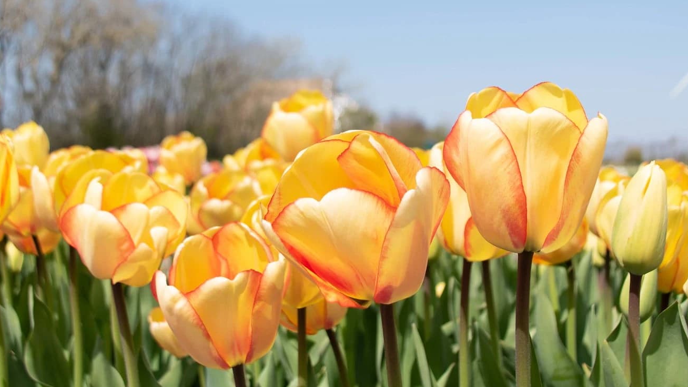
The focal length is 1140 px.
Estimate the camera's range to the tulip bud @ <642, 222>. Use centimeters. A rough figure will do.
54
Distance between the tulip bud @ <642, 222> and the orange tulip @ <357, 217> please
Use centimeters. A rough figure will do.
16
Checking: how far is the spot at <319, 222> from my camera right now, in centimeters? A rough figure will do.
46
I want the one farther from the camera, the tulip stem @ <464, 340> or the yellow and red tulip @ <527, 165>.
tulip stem
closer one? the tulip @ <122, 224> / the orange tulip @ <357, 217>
orange tulip
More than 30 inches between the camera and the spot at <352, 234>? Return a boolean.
false
